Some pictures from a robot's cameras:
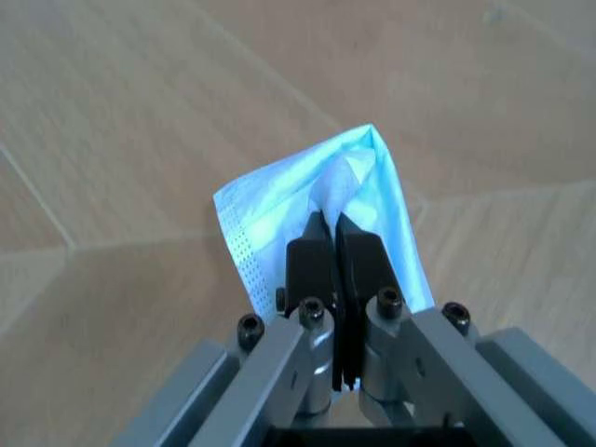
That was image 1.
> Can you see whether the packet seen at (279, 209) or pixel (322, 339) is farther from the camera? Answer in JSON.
{"answer": "packet seen at (279, 209)"}
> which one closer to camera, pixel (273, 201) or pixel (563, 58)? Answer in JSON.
{"answer": "pixel (273, 201)"}
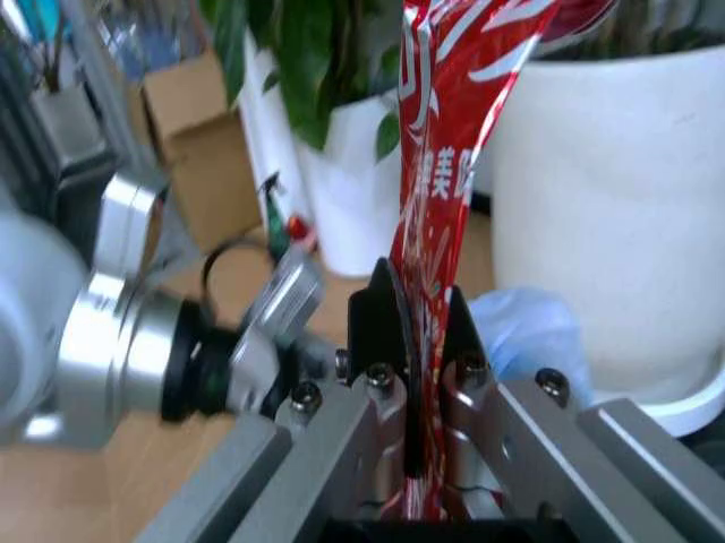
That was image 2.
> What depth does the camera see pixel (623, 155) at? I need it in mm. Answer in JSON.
{"answer_mm": 445}
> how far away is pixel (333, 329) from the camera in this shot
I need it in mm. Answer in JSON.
{"answer_mm": 1041}
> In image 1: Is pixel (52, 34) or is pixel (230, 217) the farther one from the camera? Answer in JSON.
{"answer": "pixel (52, 34)"}
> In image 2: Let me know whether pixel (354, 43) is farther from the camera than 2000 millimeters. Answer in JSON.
{"answer": false}
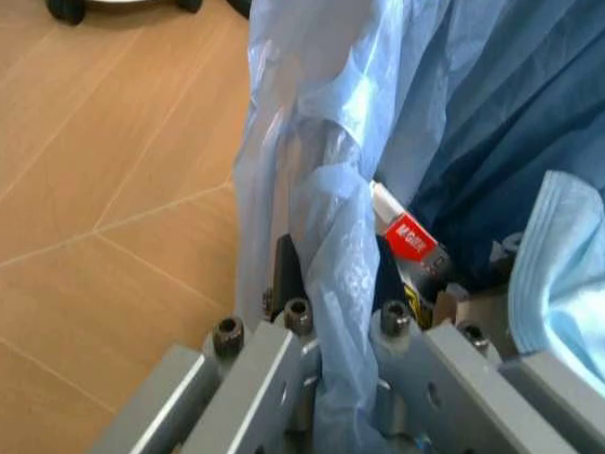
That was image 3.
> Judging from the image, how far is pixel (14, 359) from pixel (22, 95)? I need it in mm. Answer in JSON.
{"answer_mm": 353}
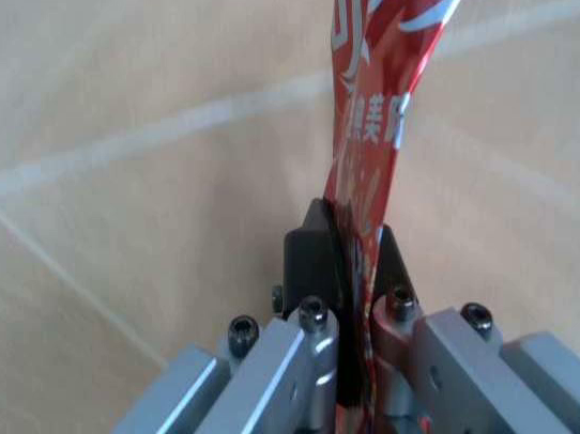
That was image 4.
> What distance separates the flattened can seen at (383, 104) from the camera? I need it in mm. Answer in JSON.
{"answer_mm": 86}
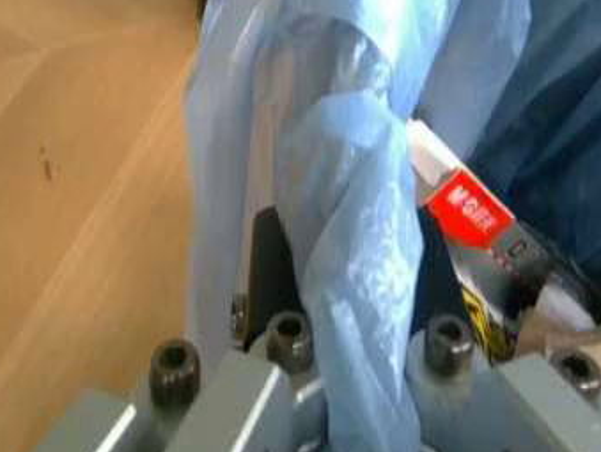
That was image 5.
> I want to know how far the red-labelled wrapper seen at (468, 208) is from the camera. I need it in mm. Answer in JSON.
{"answer_mm": 194}
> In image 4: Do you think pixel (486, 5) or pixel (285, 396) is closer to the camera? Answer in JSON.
{"answer": "pixel (285, 396)"}
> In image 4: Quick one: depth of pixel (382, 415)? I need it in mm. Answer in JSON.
{"answer_mm": 95}
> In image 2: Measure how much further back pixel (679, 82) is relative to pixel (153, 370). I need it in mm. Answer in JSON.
{"answer_mm": 153}
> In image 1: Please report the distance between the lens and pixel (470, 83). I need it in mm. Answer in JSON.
{"answer_mm": 217}
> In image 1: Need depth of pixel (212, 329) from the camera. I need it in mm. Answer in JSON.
{"answer_mm": 173}
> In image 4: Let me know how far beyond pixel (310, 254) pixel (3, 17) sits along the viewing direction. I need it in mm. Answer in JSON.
{"answer_mm": 144}
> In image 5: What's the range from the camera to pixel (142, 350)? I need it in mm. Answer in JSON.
{"answer_mm": 503}
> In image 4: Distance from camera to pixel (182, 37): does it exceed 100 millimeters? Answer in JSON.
{"answer": true}
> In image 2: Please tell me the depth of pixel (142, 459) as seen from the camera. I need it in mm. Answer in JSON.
{"answer_mm": 883}
